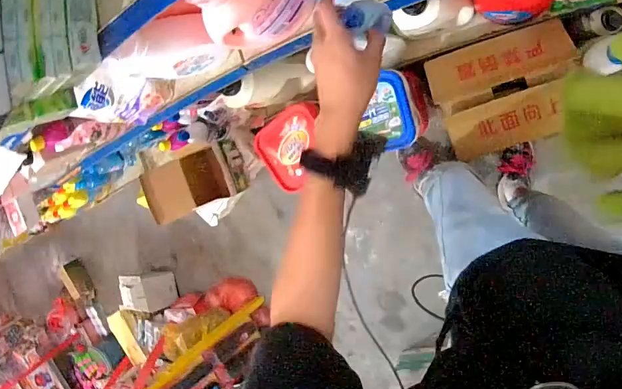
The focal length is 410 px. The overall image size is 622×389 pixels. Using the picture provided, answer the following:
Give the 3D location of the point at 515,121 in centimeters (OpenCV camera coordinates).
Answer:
(50.9, -18.2, 91.5)

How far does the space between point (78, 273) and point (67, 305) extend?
21.7 centimetres

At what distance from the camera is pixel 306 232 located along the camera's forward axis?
420mm

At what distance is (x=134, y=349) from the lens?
1.783 m

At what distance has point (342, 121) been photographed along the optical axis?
15.94 inches

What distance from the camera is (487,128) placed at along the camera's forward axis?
94.9 cm

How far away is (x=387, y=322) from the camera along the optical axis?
1521 mm

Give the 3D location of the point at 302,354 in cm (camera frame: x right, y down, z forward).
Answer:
(-1.3, 16.1, 39.0)

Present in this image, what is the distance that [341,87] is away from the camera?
0.398m

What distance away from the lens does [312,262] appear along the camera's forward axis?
42.1 cm

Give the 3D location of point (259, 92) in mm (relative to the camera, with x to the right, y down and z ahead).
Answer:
(-143, -271, 1074)

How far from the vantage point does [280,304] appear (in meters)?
0.428

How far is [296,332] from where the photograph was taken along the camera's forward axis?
1.300 feet
